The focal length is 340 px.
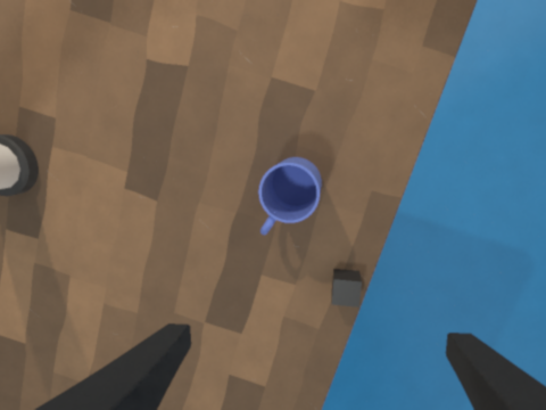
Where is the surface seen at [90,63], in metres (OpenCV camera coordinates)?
(-0.250, -0.195, 0.489)

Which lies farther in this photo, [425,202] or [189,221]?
[425,202]

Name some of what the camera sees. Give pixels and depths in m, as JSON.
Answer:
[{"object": "mug", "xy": [289, 191], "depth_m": 0.477}, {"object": "block", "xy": [346, 287], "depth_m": 0.457}]

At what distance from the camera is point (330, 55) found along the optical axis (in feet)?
1.42

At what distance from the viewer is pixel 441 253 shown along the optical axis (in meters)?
1.14

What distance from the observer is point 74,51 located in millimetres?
490

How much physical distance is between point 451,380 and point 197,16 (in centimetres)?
142.7

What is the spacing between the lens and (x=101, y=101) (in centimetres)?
49.8

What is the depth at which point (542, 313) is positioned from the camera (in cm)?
112.7

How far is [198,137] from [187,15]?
15.6 centimetres

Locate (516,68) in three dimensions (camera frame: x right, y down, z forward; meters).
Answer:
(0.748, -0.417, 0.986)

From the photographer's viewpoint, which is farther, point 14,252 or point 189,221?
point 14,252

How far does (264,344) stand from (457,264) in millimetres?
892

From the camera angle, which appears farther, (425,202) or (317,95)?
(425,202)

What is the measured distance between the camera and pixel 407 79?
0.42 metres

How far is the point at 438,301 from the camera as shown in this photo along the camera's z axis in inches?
46.42

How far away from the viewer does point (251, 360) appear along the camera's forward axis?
549 millimetres

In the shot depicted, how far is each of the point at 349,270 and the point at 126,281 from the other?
34.9 cm
